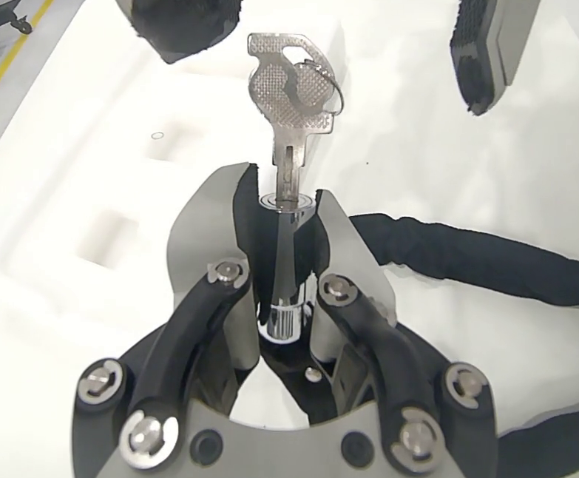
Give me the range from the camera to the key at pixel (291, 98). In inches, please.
Close to 4 inches.

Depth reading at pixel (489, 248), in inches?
Its depth is about 8 inches.

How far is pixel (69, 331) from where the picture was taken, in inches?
Maybe 8 inches.

